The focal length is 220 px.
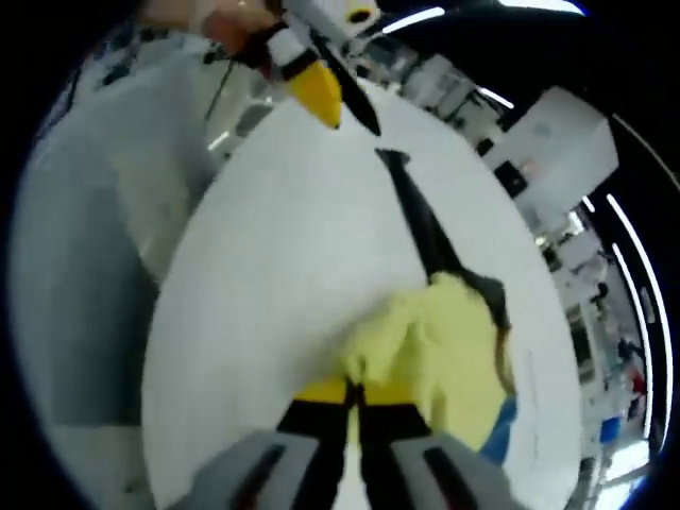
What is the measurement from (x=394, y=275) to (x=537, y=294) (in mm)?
572

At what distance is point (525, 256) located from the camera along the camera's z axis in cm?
59.6

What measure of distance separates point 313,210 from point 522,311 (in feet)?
1.58

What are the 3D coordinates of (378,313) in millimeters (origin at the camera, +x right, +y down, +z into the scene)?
(30, 41, 223)

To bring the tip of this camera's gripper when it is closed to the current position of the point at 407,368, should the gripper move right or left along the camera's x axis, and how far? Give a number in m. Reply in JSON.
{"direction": "right", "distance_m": 0.043}

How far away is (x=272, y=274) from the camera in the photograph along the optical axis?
194mm

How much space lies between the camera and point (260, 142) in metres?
0.28

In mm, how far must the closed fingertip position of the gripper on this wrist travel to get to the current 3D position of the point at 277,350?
78

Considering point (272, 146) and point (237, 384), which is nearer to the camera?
point (237, 384)

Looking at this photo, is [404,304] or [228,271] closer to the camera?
[228,271]

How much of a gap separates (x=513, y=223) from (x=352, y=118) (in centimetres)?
73.6

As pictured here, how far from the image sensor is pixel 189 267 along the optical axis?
0.16 metres

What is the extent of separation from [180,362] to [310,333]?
115 mm

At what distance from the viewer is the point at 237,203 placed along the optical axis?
0.693ft

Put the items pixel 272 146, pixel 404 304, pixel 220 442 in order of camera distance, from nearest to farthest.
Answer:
pixel 220 442 < pixel 404 304 < pixel 272 146

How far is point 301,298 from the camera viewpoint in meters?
0.20

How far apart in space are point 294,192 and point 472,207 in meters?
0.48

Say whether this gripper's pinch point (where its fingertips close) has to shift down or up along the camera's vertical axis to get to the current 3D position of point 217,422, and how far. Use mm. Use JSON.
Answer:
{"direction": "down", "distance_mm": 54}

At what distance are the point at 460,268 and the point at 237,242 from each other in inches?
11.60

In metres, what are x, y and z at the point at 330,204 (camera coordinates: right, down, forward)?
(-0.023, -0.087, 0.271)

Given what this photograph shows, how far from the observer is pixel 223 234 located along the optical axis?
0.621ft

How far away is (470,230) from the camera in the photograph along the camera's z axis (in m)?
0.43

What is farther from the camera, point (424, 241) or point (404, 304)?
point (424, 241)

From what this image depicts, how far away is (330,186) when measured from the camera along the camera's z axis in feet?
0.95

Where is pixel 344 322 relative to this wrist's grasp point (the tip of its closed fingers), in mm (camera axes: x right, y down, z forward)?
(-16, -10, 75)

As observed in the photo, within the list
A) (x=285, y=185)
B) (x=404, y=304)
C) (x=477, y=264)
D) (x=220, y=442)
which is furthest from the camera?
(x=477, y=264)

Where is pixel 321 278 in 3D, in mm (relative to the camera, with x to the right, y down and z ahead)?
(-27, 5, 215)
